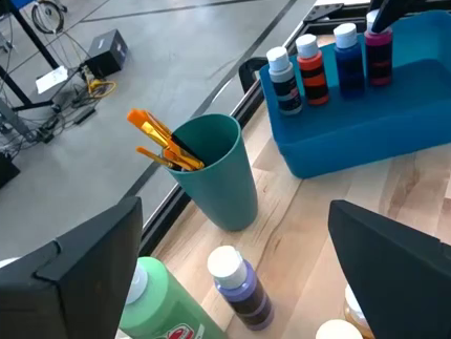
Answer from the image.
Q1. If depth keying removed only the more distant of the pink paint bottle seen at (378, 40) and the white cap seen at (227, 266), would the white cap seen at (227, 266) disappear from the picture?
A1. no

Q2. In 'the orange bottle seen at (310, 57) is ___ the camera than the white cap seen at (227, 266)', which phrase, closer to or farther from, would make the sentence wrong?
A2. closer to

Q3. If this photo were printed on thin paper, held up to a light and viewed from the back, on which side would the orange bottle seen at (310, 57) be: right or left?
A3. left

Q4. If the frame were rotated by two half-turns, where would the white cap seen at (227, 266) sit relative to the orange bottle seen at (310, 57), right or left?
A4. left

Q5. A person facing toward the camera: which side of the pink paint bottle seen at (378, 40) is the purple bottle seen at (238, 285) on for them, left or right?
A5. right

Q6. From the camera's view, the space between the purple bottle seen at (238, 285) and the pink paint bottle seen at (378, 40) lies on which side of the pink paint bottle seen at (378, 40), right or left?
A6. left

